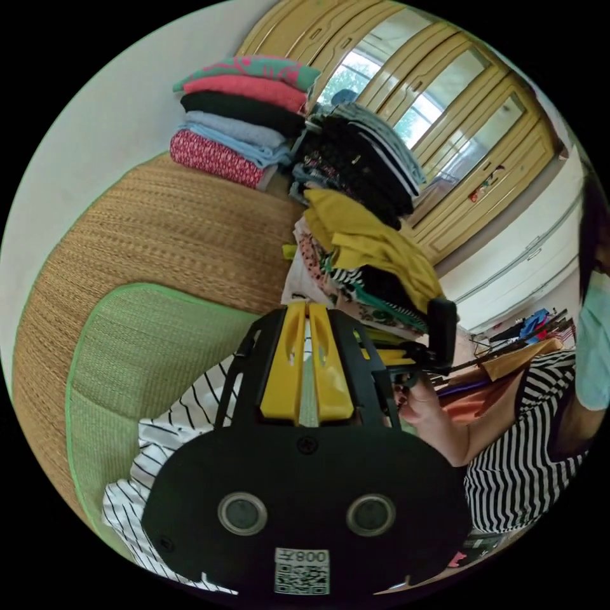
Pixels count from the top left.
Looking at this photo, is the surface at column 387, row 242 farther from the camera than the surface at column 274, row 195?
no
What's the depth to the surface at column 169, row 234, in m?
0.32m
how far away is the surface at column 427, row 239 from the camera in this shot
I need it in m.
1.17m
